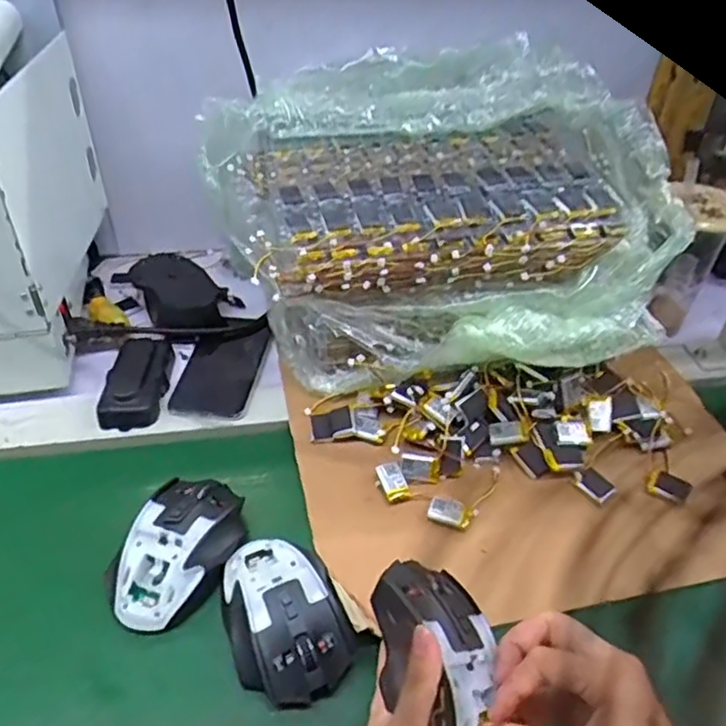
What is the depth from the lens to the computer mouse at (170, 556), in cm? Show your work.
Edges: (220, 481), (126, 629)
True size across the line of sight ~ 12.3 cm
Size in pixels = sqrt((220 - 126)**2 + (629 - 481)**2) = 175 px
Focal length ~ 670 px
Distance = focal length * true size / size in pixels = 670 * 12.3 / 175 = 47.1 cm
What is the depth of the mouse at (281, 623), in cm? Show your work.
Edges: (282, 539), (282, 707)
True size across the line of sight ~ 11.0 cm
Size in pixels = 707 - 539 = 168 px
Distance = focal length * true size / size in pixels = 670 * 11.0 / 168 = 43.9 cm
